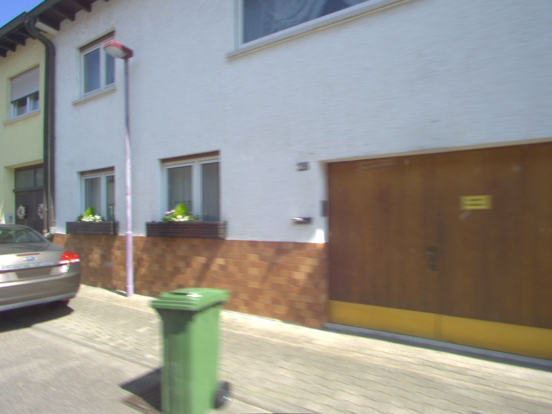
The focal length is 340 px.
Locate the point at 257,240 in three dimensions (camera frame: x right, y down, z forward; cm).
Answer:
(-28, 49, 513)

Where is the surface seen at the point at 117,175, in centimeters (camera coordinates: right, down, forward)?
(-328, -63, 708)

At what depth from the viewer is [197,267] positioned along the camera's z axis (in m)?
5.75

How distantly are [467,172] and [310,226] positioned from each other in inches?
78.5

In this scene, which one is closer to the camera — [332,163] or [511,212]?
[511,212]

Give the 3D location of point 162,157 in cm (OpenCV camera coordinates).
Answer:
(-212, -88, 637)

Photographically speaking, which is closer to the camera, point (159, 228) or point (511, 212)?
point (511, 212)

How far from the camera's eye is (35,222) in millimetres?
9603

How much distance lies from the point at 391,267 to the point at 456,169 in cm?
137

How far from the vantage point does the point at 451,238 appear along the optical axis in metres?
3.95

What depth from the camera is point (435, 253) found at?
3999 millimetres

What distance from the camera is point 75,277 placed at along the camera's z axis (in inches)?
206

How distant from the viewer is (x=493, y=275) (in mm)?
3716

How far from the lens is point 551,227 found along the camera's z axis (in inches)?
136

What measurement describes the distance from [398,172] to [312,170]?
1116 millimetres

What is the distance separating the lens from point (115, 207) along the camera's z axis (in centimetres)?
719

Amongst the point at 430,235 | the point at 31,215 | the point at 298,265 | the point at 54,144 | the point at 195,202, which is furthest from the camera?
the point at 31,215

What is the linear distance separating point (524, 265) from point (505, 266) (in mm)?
168

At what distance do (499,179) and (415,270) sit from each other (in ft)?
4.41

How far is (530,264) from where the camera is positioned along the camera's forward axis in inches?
139

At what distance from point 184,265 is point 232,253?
44.5 inches

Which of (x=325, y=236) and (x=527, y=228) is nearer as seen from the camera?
(x=527, y=228)

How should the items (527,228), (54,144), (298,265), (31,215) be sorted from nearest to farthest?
(527,228), (298,265), (54,144), (31,215)
